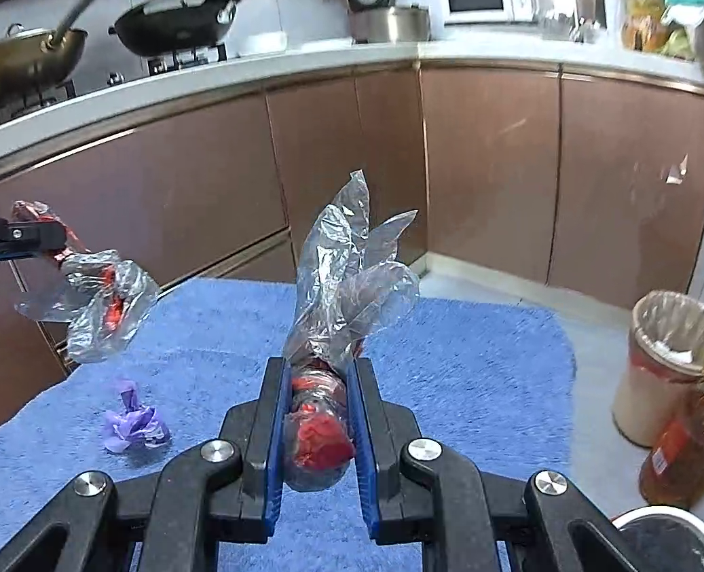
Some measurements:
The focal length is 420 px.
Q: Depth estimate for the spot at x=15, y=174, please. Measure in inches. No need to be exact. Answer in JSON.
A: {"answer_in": 18}
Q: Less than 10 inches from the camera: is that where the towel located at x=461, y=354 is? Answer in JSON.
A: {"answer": false}
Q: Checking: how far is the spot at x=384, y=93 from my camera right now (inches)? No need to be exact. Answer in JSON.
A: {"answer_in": 42}
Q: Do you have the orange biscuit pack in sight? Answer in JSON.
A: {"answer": false}
